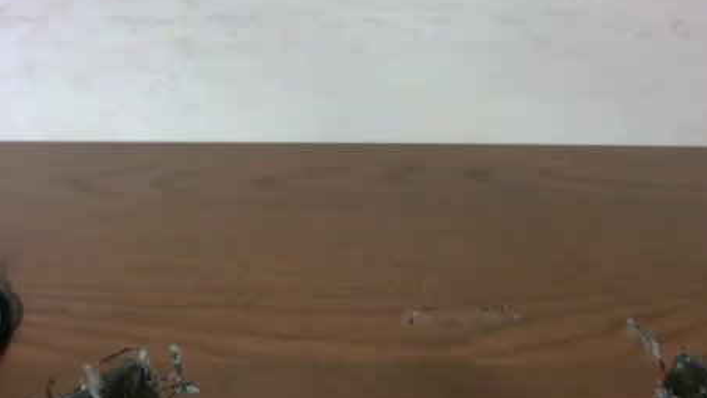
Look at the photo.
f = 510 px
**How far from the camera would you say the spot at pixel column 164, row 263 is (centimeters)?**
Approx. 42.2 centimeters

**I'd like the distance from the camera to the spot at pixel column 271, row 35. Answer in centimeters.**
Approx. 57.3 centimeters

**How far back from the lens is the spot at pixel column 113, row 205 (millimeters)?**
Approx. 509 millimeters

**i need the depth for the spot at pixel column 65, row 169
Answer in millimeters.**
Approx. 582 millimeters

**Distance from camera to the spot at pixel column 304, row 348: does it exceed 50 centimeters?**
Nope

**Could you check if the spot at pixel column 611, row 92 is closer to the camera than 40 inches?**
Yep

